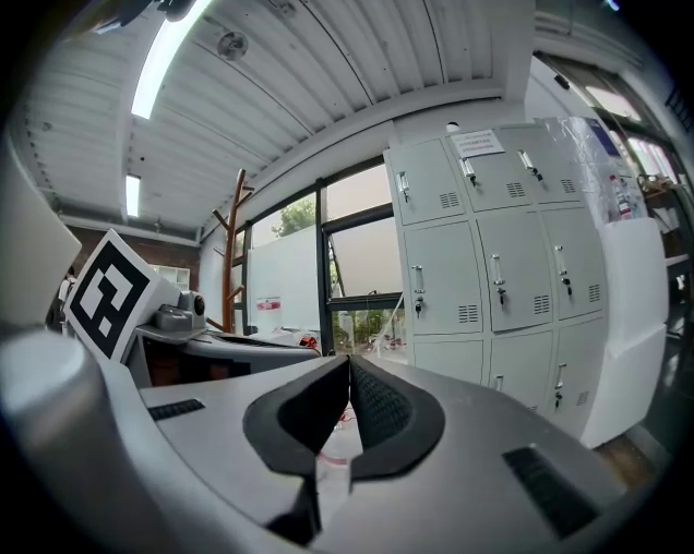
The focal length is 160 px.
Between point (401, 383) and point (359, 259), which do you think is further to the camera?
point (359, 259)

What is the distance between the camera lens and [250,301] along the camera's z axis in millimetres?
2532

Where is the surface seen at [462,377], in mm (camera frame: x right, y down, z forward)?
(431, 384, 489)

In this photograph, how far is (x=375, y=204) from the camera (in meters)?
1.555

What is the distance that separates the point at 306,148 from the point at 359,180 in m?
0.691

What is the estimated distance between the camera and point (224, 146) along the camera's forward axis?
54.12 inches

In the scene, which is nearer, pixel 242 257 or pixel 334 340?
pixel 334 340

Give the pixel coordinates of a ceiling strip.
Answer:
(166, 57)

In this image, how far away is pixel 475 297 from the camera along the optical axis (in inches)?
19.65

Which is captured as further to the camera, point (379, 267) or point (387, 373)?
point (379, 267)

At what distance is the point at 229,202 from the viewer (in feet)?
7.806

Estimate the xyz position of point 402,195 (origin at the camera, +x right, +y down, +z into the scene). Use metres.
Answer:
(0.243, -0.360, 0.662)

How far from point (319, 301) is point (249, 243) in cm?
191.7

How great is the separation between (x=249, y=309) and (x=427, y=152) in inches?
118.18

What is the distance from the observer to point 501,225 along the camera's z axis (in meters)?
0.458

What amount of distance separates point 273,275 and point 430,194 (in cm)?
217.7

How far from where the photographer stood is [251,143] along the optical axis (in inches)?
56.99

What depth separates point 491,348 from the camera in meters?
0.450
